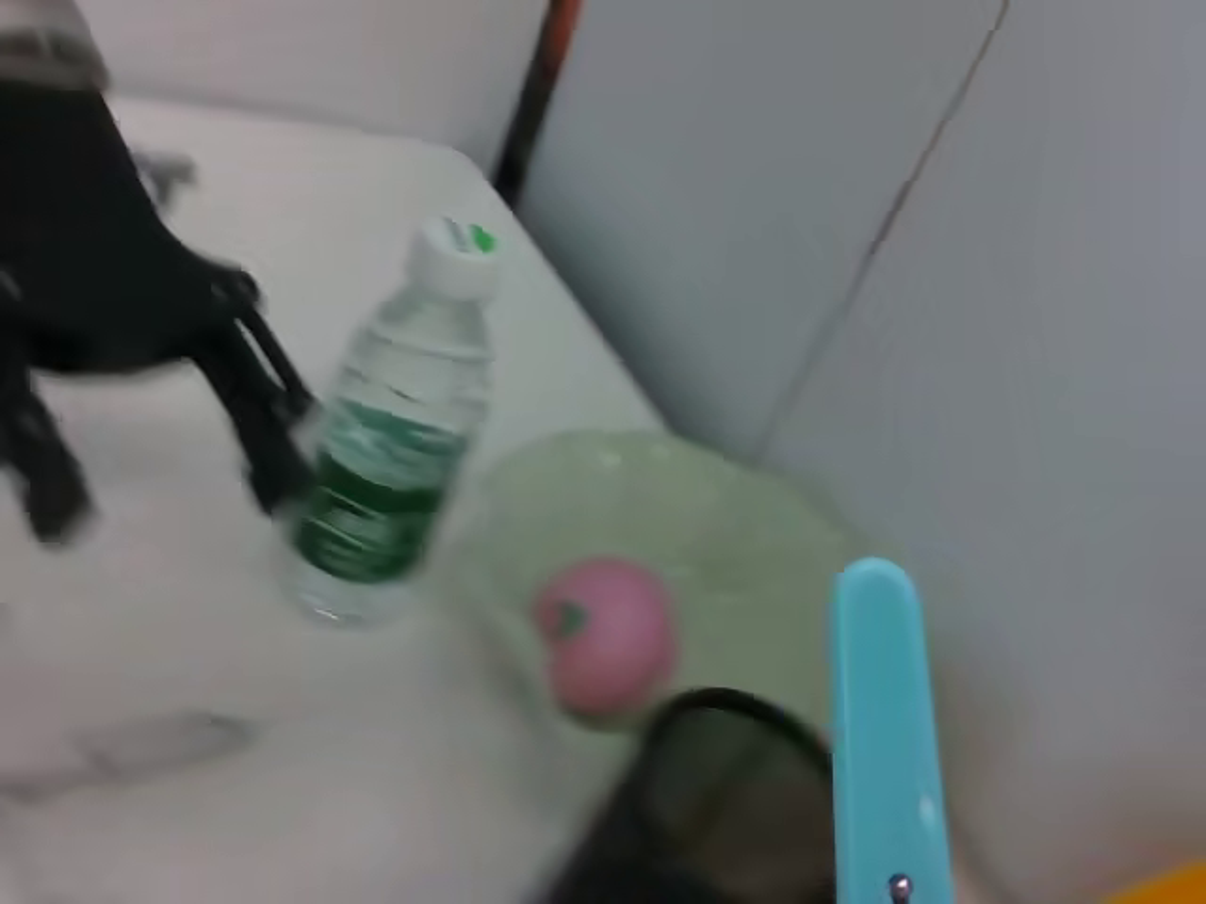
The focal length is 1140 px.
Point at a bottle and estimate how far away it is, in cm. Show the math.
Pixel: (407, 409)
Edge pixels: (334, 393), (464, 449)
Apparent size = √((464 - 334)² + (449 - 393)²) = 142 px
Physical size ≈ 5.3 cm
Distance = focal length · physical size / apparent size = 1140 · 5.3 / 142 = 42.5 cm
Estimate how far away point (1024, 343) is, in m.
0.515
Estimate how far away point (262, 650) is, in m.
0.458
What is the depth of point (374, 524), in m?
0.447
